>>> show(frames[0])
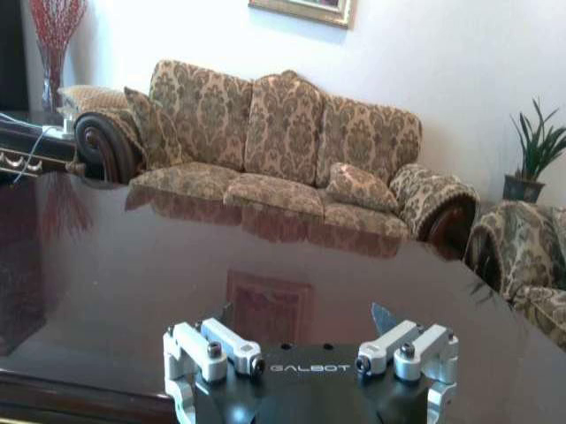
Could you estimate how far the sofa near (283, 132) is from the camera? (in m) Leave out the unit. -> 2.13
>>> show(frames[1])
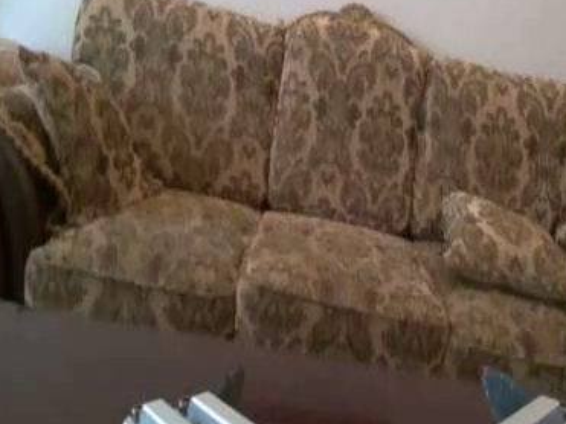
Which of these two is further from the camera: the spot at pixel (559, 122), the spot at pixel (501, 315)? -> spot at pixel (559, 122)
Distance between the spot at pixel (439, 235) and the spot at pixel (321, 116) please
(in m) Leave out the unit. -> 0.55
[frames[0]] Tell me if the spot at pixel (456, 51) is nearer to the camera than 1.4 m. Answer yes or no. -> no
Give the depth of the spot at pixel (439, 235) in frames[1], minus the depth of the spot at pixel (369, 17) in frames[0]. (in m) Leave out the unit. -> -0.48
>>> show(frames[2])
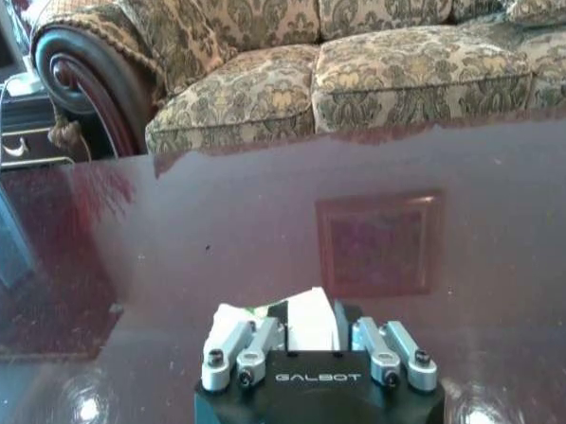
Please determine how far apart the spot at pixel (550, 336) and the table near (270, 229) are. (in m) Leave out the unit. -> 0.26
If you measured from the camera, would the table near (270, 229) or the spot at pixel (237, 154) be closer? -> table near (270, 229)
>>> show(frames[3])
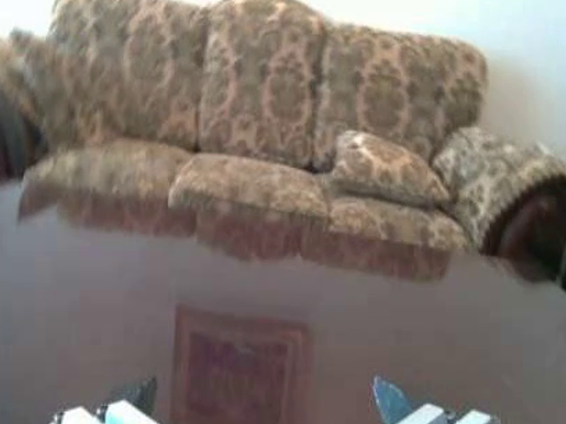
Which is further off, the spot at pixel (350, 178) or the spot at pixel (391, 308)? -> spot at pixel (350, 178)
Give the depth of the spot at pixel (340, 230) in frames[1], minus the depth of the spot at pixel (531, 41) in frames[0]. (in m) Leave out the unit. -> -0.59
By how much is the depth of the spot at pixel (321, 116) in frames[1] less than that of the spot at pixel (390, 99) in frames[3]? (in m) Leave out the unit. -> 0.32
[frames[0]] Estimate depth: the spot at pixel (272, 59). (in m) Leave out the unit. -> 2.35
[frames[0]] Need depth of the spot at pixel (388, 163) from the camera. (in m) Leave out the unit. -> 2.13
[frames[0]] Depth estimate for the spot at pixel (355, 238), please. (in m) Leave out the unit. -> 1.17
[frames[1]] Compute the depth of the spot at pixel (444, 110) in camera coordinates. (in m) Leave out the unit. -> 1.81
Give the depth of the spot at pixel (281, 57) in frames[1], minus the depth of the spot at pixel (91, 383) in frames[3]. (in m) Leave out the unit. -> 1.31
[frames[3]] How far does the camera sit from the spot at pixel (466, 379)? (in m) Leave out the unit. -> 0.72
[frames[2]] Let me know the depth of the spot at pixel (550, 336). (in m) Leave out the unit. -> 0.22
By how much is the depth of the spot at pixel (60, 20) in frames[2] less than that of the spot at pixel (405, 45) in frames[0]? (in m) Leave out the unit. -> 1.38
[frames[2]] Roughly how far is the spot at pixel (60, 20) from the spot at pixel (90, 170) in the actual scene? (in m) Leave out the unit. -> 0.61
